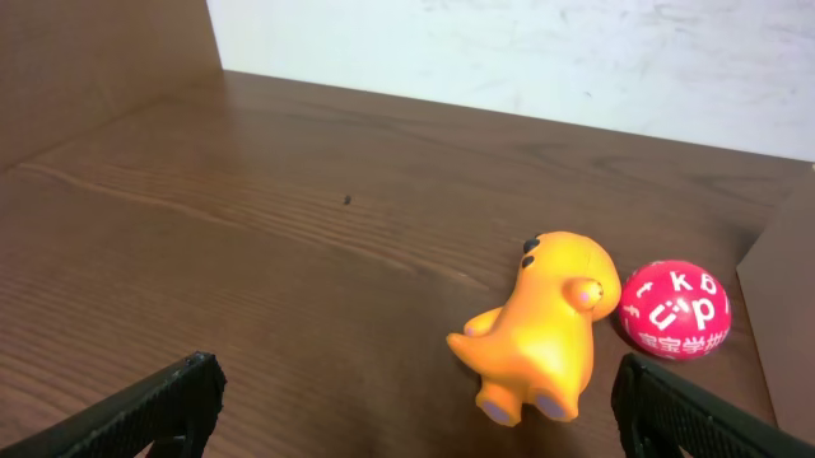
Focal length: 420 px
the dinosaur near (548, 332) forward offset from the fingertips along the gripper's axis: 0.099m
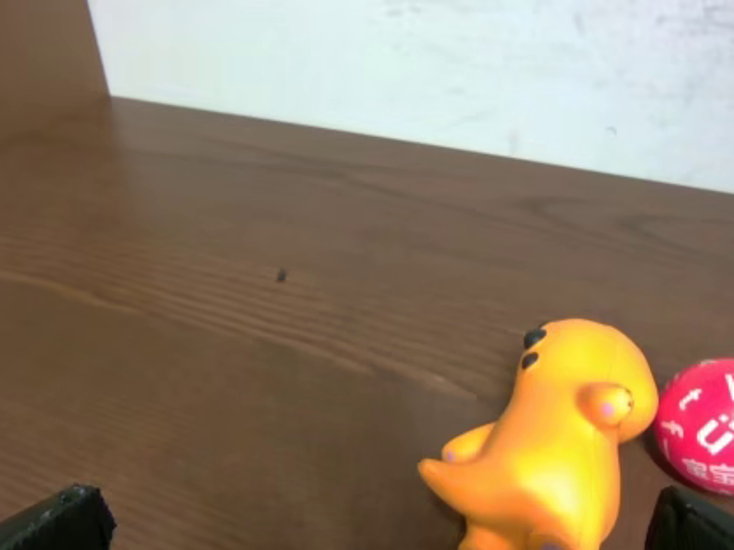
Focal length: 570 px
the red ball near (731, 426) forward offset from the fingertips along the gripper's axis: 0.129m
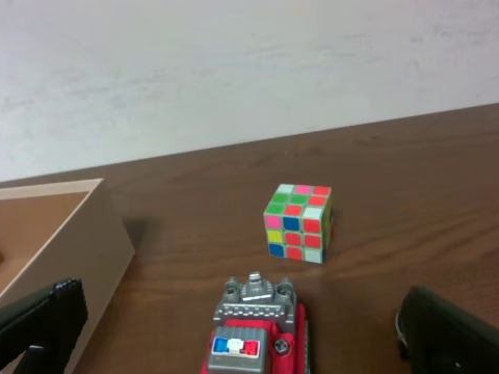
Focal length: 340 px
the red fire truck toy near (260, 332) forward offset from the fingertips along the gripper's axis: 0.063m
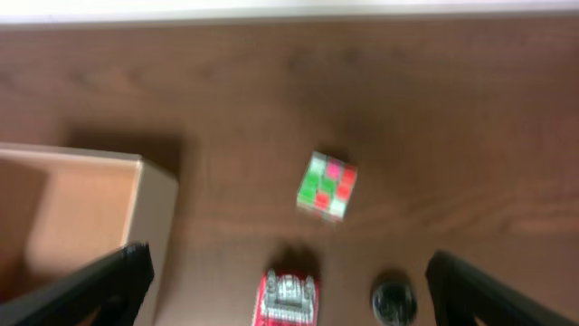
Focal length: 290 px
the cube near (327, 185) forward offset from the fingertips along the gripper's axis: 0.224m
